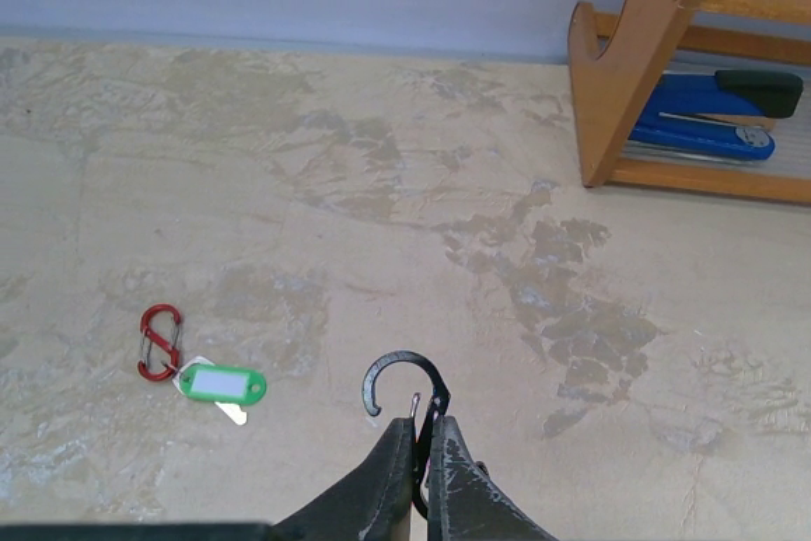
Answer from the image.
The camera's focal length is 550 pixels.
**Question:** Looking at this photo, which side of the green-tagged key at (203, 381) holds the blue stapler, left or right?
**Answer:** right

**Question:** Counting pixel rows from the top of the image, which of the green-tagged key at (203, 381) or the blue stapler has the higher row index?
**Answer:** the green-tagged key

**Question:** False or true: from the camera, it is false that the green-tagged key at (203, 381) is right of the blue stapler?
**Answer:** true

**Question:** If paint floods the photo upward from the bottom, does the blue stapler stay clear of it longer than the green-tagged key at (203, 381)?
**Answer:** yes

